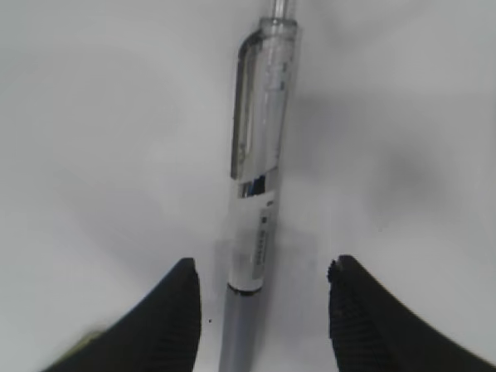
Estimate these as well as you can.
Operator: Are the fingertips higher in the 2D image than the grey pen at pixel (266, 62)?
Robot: no
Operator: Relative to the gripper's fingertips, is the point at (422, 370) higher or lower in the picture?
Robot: lower
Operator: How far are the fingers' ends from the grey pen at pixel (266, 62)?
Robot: around 0.060 metres
